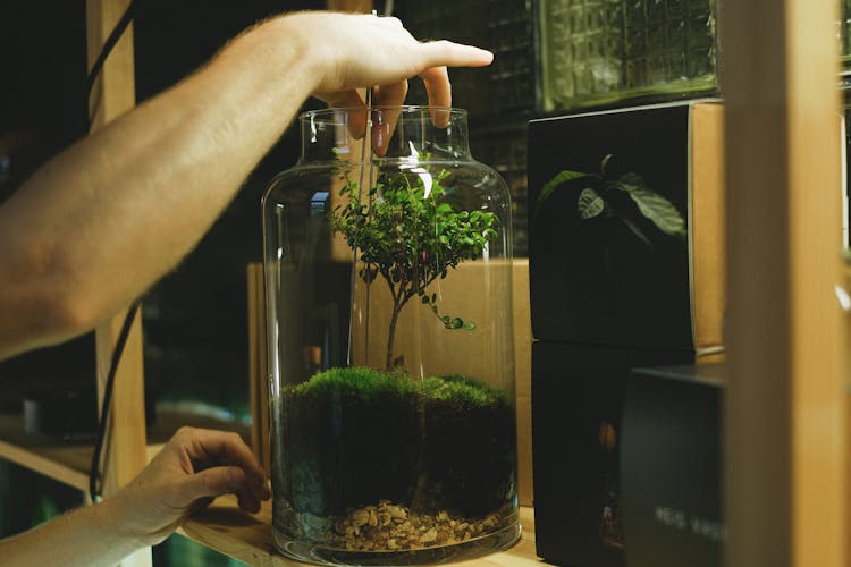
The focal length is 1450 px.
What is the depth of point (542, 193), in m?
1.147
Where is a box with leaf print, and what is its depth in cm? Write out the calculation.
Pixel: (629, 228)
Edge pixels: (626, 346), (629, 110)
Size in pixels = sqrt((629 - 626)^2 + (346 - 110)^2) = 236 px
Physical size ≈ 17.6 cm
Distance from the camera = focal length * physical size / size in pixels = 1450 * 17.6 / 236 = 108.1 cm
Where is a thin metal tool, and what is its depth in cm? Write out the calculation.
Pixel: (361, 197)
Edge pixels: (351, 364), (375, 10)
Size in pixels = sqrt((375 - 351)^2 + (364 - 10)^2) = 355 px
Physical size ≈ 30.7 cm
Distance from the camera = focal length * physical size / size in pixels = 1450 * 30.7 / 355 = 125.4 cm
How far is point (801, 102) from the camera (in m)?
0.805
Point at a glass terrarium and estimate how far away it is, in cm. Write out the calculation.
Pixel: (389, 341)
Edge pixels: (382, 110), (396, 563)
Size in pixels = sqrt((396 - 382)^2 + (563 - 110)^2) = 453 px
Physical size ≈ 37.8 cm
Distance from the camera = focal length * physical size / size in pixels = 1450 * 37.8 / 453 = 121.0 cm
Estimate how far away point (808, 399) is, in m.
0.802
